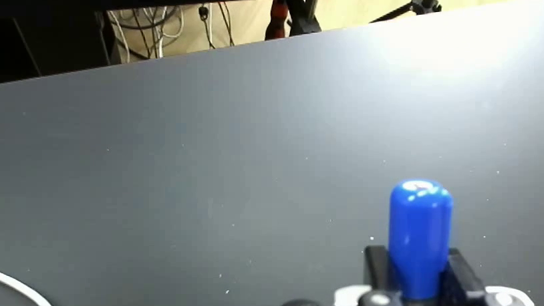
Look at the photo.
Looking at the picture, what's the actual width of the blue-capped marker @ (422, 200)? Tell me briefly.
Around 1.9 centimeters, I'd say.

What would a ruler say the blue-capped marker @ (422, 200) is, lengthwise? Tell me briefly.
Around 3.8 centimeters, longest side.

